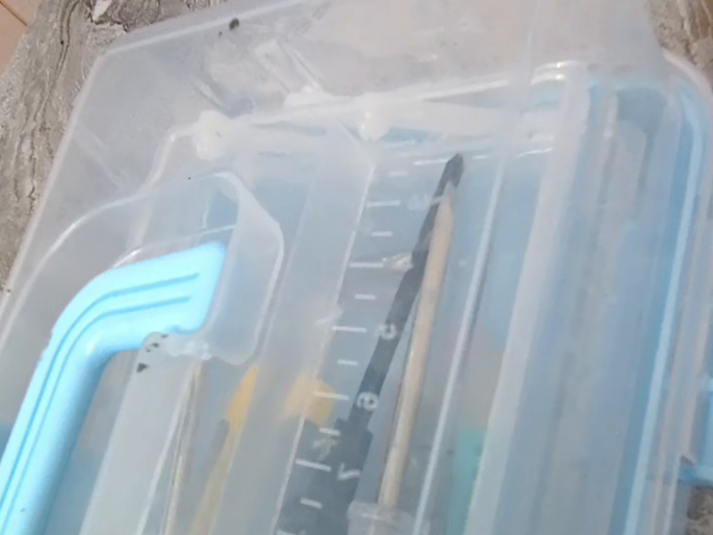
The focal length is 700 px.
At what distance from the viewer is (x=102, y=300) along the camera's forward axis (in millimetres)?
165

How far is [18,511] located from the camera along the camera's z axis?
0.532ft

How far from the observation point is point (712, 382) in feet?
0.47

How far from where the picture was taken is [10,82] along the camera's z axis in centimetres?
54.9

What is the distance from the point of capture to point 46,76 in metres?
0.52

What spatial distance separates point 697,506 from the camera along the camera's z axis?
0.601 ft

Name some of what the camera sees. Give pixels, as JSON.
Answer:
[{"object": "pencil", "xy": [415, 357]}]

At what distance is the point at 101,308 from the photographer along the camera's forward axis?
164 millimetres
